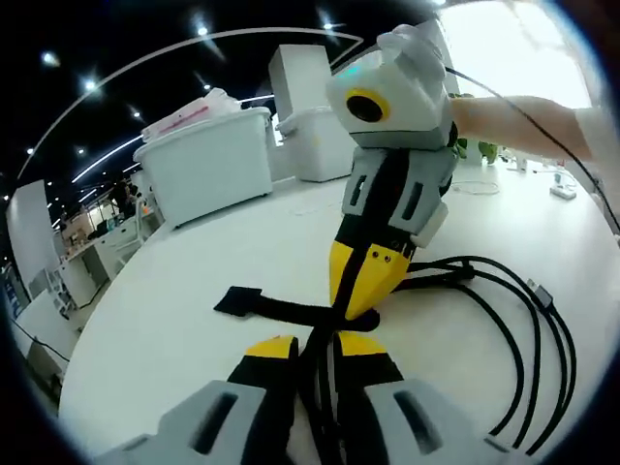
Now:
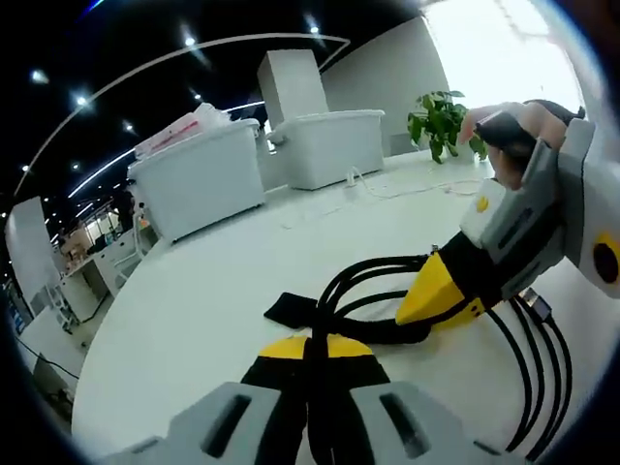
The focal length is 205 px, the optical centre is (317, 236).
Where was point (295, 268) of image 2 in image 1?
[304, 254]
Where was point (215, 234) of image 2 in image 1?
[219, 220]
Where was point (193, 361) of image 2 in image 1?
[190, 347]
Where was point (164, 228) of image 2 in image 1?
[167, 212]
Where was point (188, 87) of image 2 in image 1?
[197, 77]
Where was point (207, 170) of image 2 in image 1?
[215, 156]
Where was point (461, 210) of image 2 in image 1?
[470, 208]
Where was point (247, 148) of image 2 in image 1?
[257, 136]
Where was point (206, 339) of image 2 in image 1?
[206, 323]
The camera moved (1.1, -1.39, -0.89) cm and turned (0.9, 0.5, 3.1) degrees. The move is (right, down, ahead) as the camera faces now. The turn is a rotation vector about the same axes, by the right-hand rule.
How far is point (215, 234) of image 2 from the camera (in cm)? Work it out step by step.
Same point in image 1: (219, 220)
Lens distortion: too large to triangulate
Depth ≈ 47.1 cm
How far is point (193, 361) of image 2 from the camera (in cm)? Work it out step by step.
Same point in image 1: (190, 347)
Lens distortion: too large to triangulate
Depth ≈ 13.4 cm
